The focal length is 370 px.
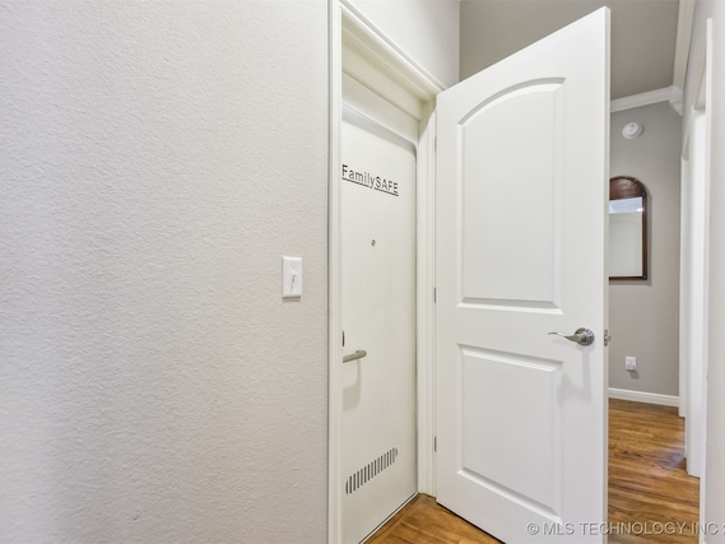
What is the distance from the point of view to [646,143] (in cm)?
333

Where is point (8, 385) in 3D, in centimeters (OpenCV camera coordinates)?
(-55, 18, 56)

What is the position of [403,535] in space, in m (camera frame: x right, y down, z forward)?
(0.17, 1.11, 1.56)

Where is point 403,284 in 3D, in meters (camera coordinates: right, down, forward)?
(0.19, 0.06, 1.76)

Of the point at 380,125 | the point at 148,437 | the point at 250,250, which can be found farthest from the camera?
the point at 380,125

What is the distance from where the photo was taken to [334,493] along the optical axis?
1.15 meters

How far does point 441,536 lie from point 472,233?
1282 millimetres

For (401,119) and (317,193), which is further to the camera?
(401,119)

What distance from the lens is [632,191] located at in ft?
11.1

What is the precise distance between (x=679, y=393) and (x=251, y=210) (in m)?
3.73

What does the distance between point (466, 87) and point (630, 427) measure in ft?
8.91

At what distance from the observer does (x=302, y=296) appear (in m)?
1.06

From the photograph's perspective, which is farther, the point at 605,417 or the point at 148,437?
the point at 605,417

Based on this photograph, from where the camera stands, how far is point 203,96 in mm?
816

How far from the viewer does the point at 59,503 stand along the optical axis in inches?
23.9

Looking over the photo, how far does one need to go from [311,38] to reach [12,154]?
2.74ft

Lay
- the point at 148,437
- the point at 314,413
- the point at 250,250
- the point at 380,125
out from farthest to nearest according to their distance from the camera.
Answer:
1. the point at 380,125
2. the point at 314,413
3. the point at 250,250
4. the point at 148,437

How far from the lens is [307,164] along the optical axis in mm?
1080

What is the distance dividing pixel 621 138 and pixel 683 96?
0.53 m

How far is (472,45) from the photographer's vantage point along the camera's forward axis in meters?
2.38

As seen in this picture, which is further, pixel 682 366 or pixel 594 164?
pixel 682 366

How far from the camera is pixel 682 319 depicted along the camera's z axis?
8.59 feet

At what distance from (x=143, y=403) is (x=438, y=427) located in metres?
1.40
